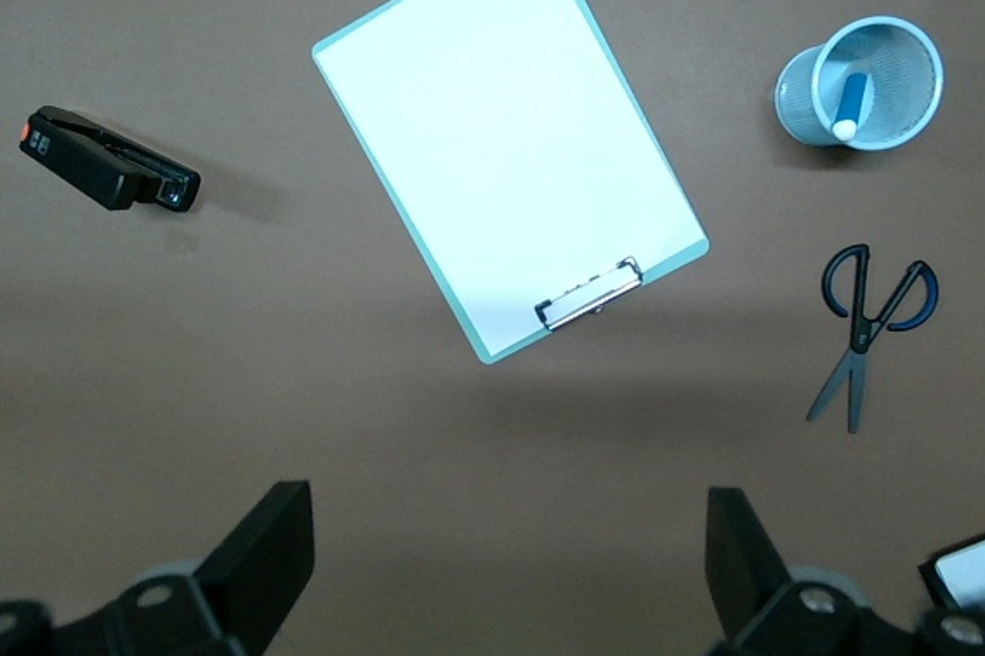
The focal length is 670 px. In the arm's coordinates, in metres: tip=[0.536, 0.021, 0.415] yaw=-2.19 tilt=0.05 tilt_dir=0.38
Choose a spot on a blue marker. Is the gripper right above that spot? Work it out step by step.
Blue marker: pixel (843, 129)
Going straight down, the gripper lands at: (564, 285)
Gap right in the picture ≈ 0.189 m
Gap up in the picture ≈ 0.119 m
Picture right, in the arm's axes = (cos(yaw), sin(yaw)) = (cos(-2.19), sin(-2.19)) = (-0.580, -0.814)
Picture up, in the arm's axes = (-sin(yaw), cos(yaw)) = (0.814, -0.580)
Move = gap right * picture right + gap up * picture up = 0.189 * (-0.580, -0.814) + 0.119 * (0.814, -0.580) = (-0.013, -0.223) m
Target = tip + move = (0.536, 0.021) + (-0.013, -0.223) = (0.523, -0.202) m
Distance to move = sqrt((-0.013)^2 + (-0.223)^2) = 0.223 m
Lined up (within 0.02 m)? 0.223 >= 0.02, so no
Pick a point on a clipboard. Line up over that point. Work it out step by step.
Clipboard: pixel (480, 89)
Going straight down, the gripper lands at: (564, 285)
Gap right in the picture ≈ -0.068 m
Gap up in the picture ≈ 0.166 m
Picture right, in the arm's axes = (cos(yaw), sin(yaw)) = (cos(-2.19), sin(-2.19)) = (-0.580, -0.814)
Picture up, in the arm's axes = (-sin(yaw), cos(yaw)) = (0.814, -0.580)
Move = gap right * picture right + gap up * picture up = -0.068 * (-0.580, -0.814) + 0.166 * (0.814, -0.580) = (0.175, -0.041) m
Target = tip + move = (0.536, 0.021) + (0.175, -0.041) = (0.711, -0.020) m
Distance to move = sqrt(0.175^2 + (-0.041)^2) = 0.180 m
Already lined up (within 0.02 m)? 0.180 >= 0.02, so no
